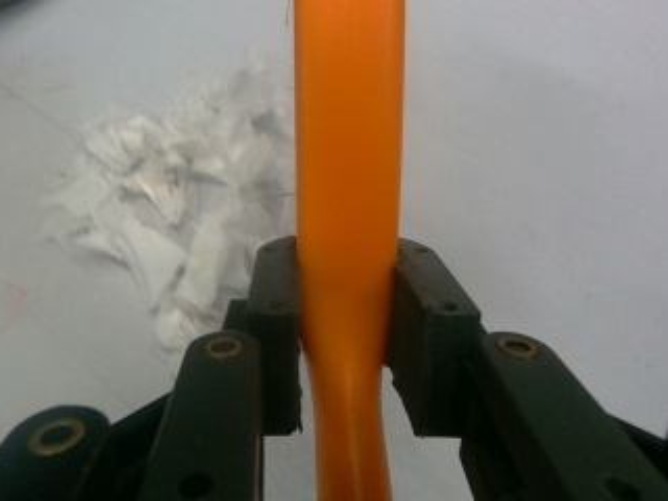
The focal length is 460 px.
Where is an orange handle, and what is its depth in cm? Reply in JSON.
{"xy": [349, 30], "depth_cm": 8.2}
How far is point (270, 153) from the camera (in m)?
0.252
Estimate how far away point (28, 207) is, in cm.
26.5
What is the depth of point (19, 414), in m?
0.221
